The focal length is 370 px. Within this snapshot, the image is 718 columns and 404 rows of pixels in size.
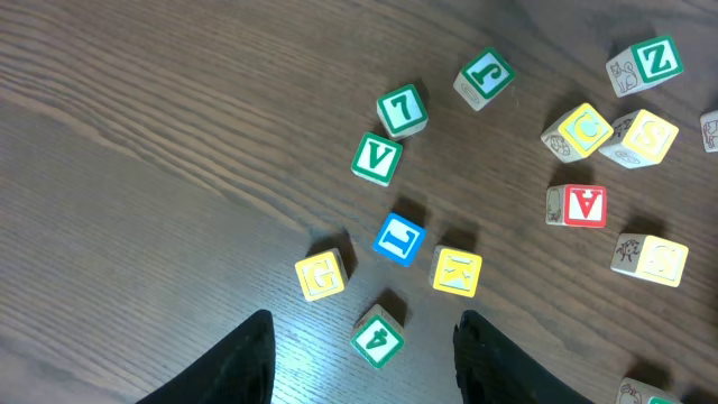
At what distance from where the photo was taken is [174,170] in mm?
306

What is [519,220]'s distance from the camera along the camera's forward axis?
0.29 m

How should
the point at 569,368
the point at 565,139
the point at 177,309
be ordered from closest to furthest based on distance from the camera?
the point at 565,139 < the point at 569,368 < the point at 177,309

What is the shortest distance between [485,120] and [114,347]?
360 millimetres

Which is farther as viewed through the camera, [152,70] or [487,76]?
[152,70]

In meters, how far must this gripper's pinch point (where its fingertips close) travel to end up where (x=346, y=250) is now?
0.20

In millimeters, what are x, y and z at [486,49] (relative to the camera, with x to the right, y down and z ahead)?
(91, -112, 265)

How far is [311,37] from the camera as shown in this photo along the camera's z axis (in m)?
0.30

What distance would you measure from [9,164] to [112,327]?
0.17 meters

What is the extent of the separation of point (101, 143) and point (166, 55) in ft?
0.31

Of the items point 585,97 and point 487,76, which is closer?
point 487,76

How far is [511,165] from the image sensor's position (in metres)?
0.29

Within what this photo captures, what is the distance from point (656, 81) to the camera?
25.8 cm

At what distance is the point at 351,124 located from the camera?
11.75 inches

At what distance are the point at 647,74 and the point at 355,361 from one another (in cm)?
30.5

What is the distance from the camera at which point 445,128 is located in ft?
0.96

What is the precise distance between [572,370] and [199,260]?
31.1 centimetres

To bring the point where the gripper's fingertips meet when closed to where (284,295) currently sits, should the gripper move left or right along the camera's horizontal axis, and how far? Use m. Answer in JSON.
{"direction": "left", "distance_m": 0.062}

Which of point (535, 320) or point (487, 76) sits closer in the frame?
point (487, 76)

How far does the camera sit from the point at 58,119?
1.030 ft

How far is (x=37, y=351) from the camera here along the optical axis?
30.8cm

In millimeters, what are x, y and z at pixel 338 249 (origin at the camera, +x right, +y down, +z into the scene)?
(-18, 37, 284)

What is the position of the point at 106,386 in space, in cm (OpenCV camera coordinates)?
(-21.5, 15.5, 30.3)

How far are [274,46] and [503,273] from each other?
0.864 ft

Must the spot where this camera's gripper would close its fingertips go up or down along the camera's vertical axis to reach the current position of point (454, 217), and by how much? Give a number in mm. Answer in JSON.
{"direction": "up", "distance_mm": 22}

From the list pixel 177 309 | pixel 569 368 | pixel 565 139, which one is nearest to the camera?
pixel 565 139

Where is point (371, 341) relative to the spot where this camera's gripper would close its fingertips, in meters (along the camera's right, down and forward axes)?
(0.008, 0.066, 0.166)
